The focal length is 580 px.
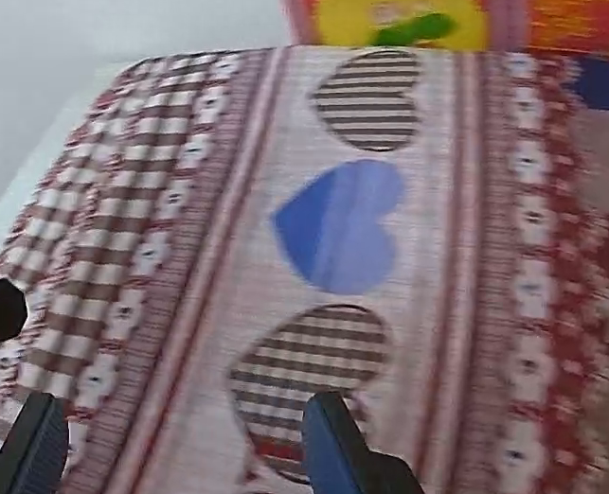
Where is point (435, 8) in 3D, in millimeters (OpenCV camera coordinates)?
(88, -150, 347)

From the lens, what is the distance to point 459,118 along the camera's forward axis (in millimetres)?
326

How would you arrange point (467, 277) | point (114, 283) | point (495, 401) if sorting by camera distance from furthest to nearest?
point (114, 283) > point (467, 277) > point (495, 401)

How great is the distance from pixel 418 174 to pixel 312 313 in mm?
97

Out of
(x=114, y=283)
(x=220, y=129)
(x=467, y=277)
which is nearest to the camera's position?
(x=467, y=277)

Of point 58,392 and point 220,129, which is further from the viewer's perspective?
point 220,129

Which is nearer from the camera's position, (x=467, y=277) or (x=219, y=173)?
(x=467, y=277)

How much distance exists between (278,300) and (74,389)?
11.3cm

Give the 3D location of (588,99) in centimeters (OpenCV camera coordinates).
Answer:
(17.3, -8.5, 31.3)

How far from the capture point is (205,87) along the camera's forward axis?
0.386 metres

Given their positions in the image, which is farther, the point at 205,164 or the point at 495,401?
the point at 205,164

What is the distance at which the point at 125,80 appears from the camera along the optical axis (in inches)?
16.93

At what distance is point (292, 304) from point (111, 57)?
0.301 m

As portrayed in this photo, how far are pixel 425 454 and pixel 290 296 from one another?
101 mm

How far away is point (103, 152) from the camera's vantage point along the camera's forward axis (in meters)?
0.379

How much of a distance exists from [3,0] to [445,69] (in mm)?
364

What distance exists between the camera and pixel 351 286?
0.279 m

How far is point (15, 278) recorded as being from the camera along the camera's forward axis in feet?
1.080

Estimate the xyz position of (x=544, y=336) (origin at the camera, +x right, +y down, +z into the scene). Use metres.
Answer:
(0.107, 0.038, 0.242)

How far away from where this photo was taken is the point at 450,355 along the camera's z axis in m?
0.248

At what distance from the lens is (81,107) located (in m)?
0.429

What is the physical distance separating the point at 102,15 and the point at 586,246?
38.0 cm

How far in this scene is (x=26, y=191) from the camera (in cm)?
38.2
